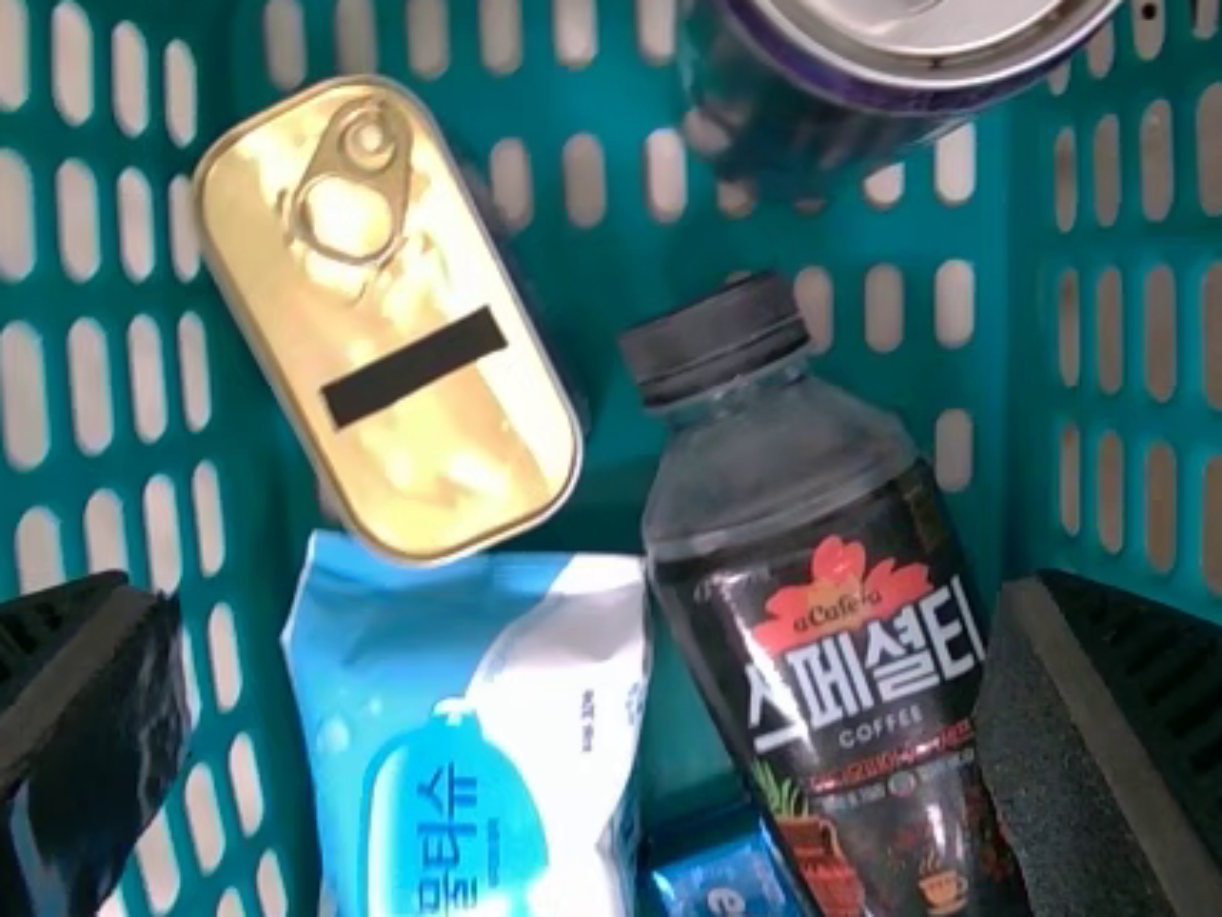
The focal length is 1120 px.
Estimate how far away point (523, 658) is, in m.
0.255
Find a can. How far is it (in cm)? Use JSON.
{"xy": [358, 264], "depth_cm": 23.4}
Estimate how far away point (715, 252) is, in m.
0.280
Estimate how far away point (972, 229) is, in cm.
27.8
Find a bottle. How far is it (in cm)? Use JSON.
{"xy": [803, 544], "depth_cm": 22.5}
